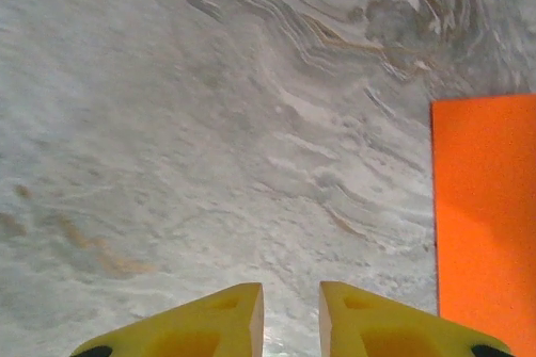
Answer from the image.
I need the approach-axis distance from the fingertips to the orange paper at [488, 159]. Still 13.8 centimeters.
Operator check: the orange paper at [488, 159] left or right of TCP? Easy: right.
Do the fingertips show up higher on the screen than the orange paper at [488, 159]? No.
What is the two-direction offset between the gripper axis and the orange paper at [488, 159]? It's 11.0 centimeters to the right and 3.3 centimeters down.
